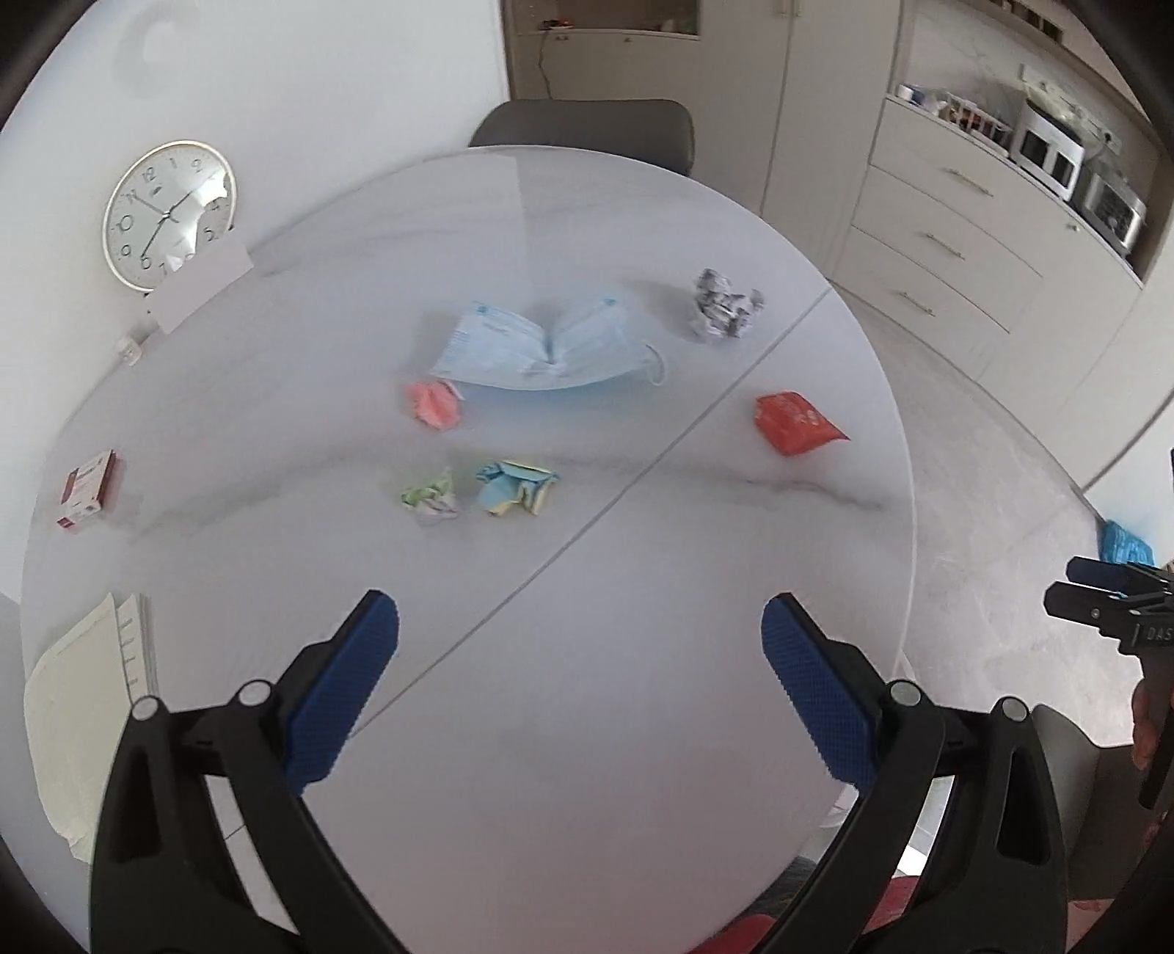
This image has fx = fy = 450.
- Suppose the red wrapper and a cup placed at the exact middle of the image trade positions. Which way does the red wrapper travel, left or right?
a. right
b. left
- b
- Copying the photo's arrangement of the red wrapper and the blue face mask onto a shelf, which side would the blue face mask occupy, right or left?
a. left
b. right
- a
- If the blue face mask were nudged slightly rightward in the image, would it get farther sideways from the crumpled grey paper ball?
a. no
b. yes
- a
